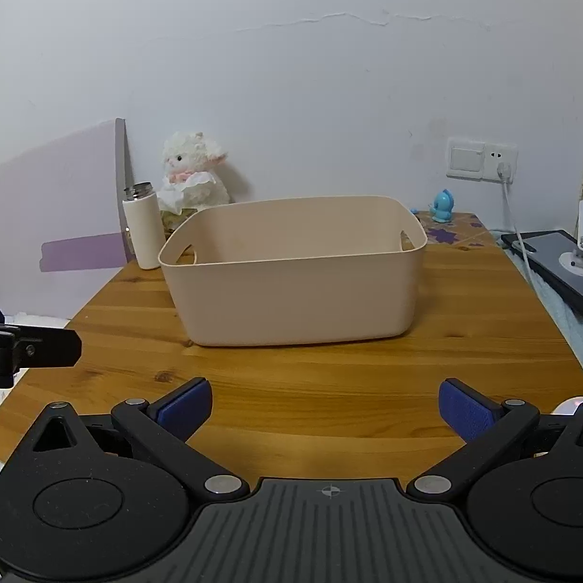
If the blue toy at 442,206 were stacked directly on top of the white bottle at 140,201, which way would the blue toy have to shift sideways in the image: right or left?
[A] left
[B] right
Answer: A
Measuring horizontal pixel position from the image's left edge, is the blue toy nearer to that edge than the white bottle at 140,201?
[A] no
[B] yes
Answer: A
